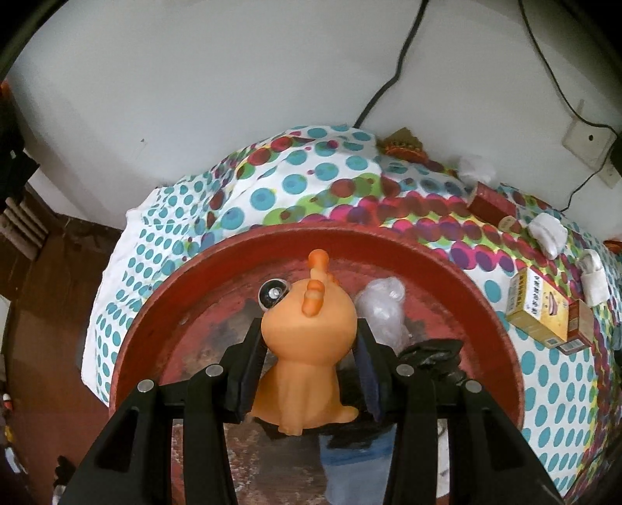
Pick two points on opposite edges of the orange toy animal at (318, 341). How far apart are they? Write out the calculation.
True size ≈ 4.0 cm
Edge pixels: (264, 342), (353, 341)
Apparent size = √((353 - 264)² + (342 - 341)²) = 89 px
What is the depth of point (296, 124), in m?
0.304
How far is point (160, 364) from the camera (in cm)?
16.8
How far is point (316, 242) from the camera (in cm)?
19.4
